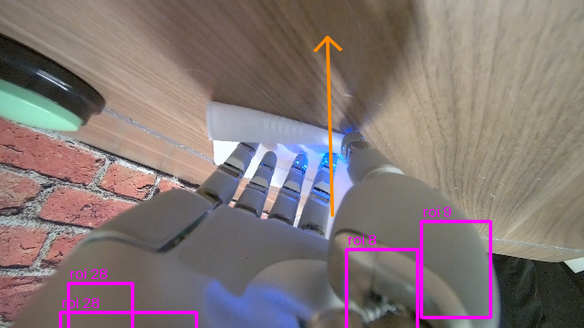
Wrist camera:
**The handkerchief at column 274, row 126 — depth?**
11.9 centimeters.

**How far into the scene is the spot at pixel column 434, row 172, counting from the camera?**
13.3 centimeters.

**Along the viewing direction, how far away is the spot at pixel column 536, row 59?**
6.2 centimeters.

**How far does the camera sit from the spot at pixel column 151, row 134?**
18.5 centimeters.

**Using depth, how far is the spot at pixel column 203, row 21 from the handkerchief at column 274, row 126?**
5.6 centimeters.

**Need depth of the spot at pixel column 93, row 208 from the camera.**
39.3 centimeters.

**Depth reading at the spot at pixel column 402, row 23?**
6.2 centimeters.

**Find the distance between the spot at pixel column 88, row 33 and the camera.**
9.3 centimeters.

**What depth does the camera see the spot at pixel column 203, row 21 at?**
7.6 centimeters.

